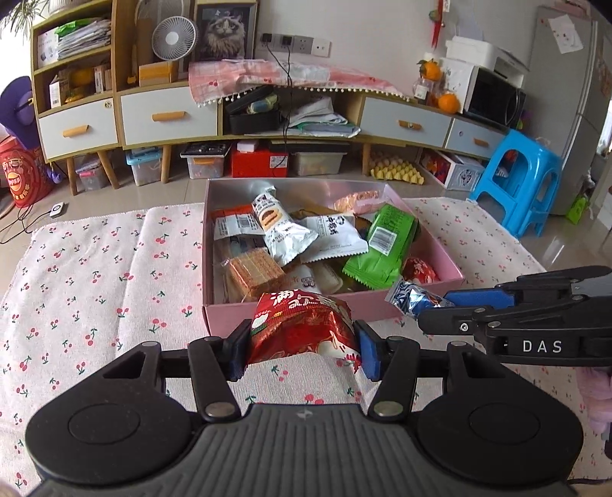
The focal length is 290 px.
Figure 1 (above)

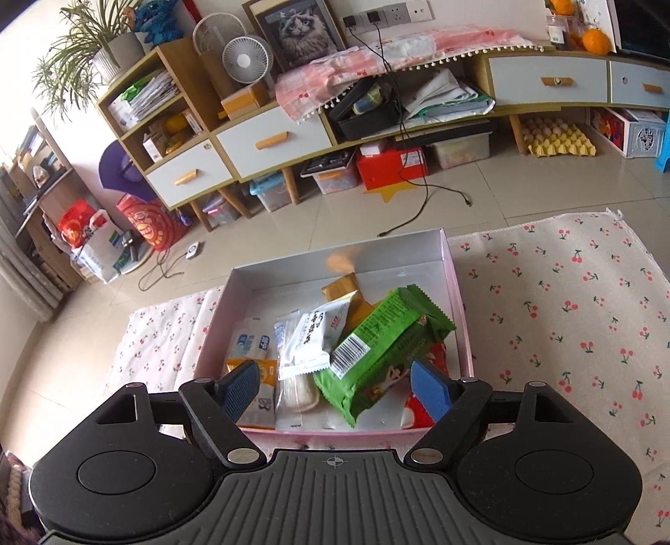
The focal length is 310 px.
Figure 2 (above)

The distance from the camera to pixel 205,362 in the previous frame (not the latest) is 8cm.
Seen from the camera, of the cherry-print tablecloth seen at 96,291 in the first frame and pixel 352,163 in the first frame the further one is pixel 352,163 in the first frame.
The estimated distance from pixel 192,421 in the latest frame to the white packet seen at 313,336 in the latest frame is 18cm.
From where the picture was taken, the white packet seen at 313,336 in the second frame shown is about 25cm away.
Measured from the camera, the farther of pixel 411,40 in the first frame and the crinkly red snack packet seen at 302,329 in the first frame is pixel 411,40 in the first frame.
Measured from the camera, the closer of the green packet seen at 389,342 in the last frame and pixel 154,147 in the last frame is the green packet seen at 389,342 in the last frame.
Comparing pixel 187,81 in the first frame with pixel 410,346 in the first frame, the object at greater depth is pixel 187,81 in the first frame.
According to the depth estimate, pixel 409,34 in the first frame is 98cm from the camera.
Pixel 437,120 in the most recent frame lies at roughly 80cm from the camera.
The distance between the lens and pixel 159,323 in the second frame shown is 44cm.
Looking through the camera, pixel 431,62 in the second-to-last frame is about 98cm away.
